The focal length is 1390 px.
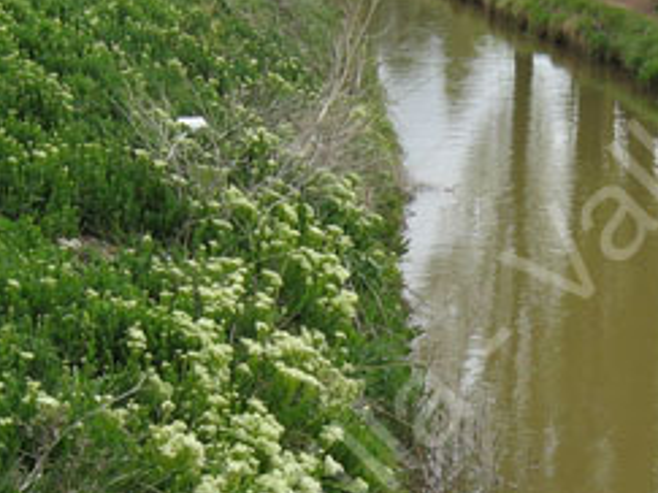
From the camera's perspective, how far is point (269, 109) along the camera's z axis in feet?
30.4

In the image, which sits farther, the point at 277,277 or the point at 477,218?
the point at 477,218

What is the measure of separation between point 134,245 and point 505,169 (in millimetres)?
7584

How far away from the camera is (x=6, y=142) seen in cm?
707

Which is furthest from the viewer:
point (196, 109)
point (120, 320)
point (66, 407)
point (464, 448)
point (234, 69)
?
point (234, 69)

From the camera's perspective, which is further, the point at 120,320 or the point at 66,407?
the point at 120,320

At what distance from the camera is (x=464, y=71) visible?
19.7m

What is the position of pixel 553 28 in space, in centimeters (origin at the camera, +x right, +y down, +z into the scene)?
(369, -357, 2281)

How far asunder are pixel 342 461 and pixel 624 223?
268 inches

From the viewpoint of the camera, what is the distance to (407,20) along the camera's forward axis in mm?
25166

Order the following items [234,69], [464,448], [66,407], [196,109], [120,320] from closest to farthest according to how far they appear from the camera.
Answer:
[66,407]
[120,320]
[464,448]
[196,109]
[234,69]

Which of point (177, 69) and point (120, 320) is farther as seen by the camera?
point (177, 69)

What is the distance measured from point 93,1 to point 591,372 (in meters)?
5.45

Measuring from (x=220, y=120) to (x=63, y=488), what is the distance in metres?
4.85

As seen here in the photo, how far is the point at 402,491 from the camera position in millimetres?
5790

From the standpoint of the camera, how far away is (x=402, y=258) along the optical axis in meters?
10.0

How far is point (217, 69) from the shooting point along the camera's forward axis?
10640 mm

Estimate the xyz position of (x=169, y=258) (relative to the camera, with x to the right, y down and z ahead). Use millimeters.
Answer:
(-705, 60, 6350)

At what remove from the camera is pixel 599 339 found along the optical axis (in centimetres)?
859

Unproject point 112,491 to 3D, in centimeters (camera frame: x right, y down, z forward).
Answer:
(-66, 75, 430)

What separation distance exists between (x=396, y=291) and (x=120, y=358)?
3.23 metres

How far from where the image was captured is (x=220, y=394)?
498cm

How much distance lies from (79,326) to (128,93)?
3.30 metres
